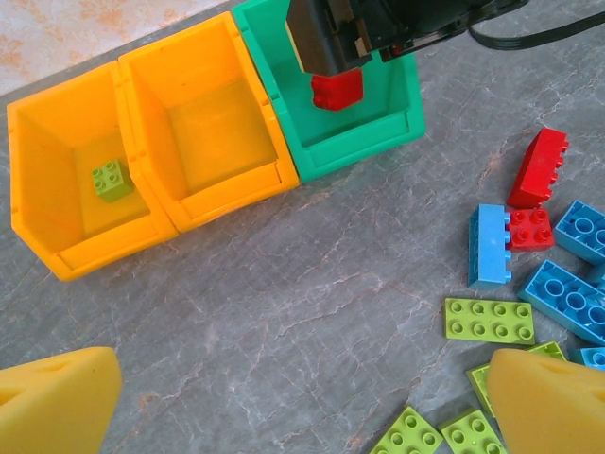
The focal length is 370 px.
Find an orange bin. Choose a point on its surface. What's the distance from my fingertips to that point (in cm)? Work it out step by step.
Where the fingertips would meet: at (302, 365), depth ≈ 9.4 cm
Orange bin: at (211, 148), depth ≈ 39.7 cm
Ahead = object depth - fingertip depth = 39.7 - 9.4 = 30.3 cm
Right of the fingertips ≈ -9.4 cm
Down from the fingertips ≈ -11.9 cm
Total distance = sqrt(ahead^2 + right^2 + down^2) = sqrt(30.3^2 + (-9.4)^2 + (-11.9)^2) = 33.9 cm
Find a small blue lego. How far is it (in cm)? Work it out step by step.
Pixel: (488, 235)
Opposite edges: (489, 289), (490, 204)
Span in pixels = sqrt((490 - 489)^2 + (289 - 204)^2) = 85 px
Physical span ≈ 6.8 cm
Distance from the camera = focal length * physical span / span in pixels = 370 * 6.8 / 85 = 29.6 cm
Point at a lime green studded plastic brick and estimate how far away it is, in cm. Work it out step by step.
Pixel: (503, 322)
Opposite edges: (445, 318), (532, 324)
Span in pixels = sqrt((532 - 445)^2 + (324 - 318)^2) = 87 px
Physical span ≈ 6.4 cm
Distance from the camera = focal length * physical span / span in pixels = 370 * 6.4 / 87 = 27.2 cm
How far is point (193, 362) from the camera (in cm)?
32.6
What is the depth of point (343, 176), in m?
0.364
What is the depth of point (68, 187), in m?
0.392
